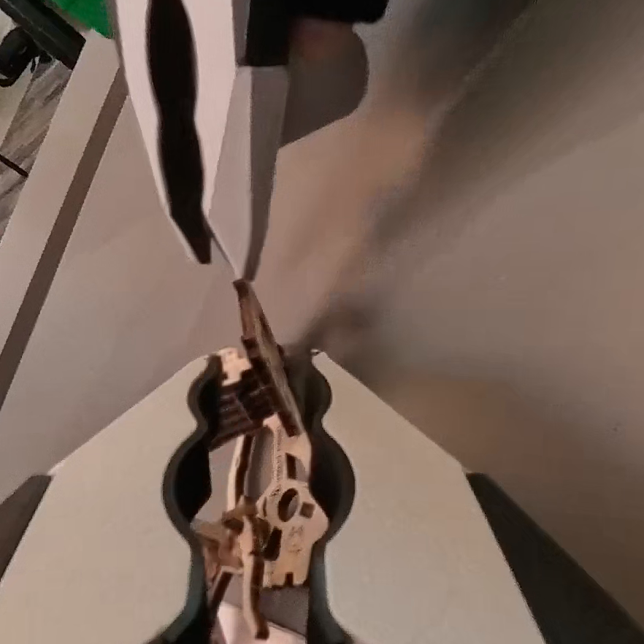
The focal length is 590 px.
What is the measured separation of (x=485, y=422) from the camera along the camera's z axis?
0.150m

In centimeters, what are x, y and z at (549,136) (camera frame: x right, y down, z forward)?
(6.2, -4.8, 18.4)

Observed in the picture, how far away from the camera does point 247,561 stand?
0.513ft

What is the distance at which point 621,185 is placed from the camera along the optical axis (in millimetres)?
161

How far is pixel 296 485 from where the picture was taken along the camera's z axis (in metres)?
0.167

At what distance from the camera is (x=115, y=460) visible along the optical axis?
91 mm

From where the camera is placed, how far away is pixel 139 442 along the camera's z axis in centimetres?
9.6

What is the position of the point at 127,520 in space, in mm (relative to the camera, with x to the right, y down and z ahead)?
(-28, 29, 79)

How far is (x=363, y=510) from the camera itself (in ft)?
0.277

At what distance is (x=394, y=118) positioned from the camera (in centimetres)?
23.7

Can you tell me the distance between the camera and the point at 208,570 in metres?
0.164
